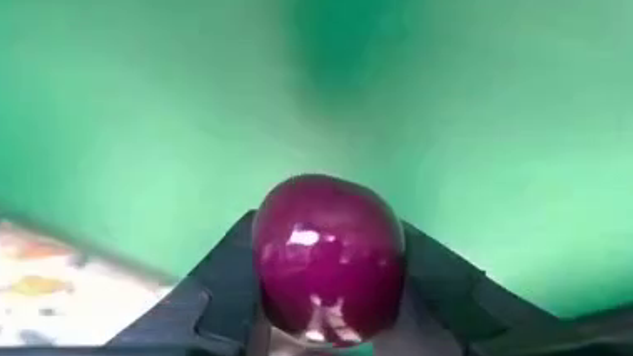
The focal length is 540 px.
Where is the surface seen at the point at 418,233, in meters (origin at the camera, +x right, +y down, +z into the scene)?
(0.017, 0.009, 0.095)

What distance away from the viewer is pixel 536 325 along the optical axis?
6.6 centimetres

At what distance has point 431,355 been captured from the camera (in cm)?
7.2

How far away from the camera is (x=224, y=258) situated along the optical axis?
0.081 meters

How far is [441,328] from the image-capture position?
0.222 feet

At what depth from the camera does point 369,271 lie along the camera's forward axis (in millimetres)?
81

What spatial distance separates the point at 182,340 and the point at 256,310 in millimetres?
13

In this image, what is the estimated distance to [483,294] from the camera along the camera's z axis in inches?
2.86

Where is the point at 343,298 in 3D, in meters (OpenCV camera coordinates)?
(0.004, 0.017, 0.080)

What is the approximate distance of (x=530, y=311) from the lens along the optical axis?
0.069 metres

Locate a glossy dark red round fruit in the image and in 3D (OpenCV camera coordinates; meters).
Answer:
(328, 268), at (0.002, 0.013, 0.079)

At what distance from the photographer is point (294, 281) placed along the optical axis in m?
0.080
